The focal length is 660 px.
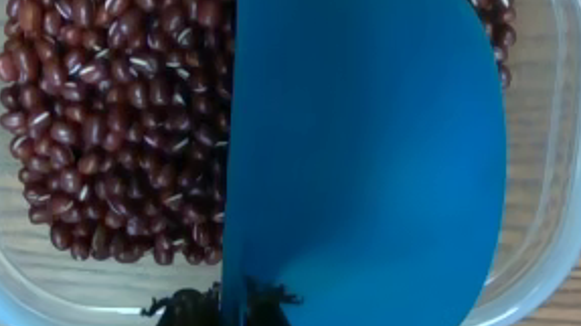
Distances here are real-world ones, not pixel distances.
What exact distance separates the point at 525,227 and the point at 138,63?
0.515 ft

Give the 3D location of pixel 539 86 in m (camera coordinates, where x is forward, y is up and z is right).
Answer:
(0.228, 0.027, 0.084)

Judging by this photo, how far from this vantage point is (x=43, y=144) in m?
0.168

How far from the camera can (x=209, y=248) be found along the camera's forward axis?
0.604 ft

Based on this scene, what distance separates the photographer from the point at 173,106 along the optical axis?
16.7 cm

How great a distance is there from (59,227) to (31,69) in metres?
0.044

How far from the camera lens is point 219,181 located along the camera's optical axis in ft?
0.576

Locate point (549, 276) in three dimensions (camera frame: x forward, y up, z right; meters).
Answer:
(0.172, -0.027, 0.064)

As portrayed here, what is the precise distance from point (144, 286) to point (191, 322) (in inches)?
4.56

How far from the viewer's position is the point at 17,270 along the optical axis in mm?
173

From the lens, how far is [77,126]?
6.59 inches

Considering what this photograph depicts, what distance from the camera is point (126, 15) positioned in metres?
0.160

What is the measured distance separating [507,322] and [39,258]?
125 millimetres

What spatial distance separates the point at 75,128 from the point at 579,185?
4.94 inches

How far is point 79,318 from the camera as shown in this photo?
17.2 cm

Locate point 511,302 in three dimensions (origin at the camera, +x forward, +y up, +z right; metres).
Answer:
(0.174, -0.034, 0.055)

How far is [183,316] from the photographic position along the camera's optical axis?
8.5 cm
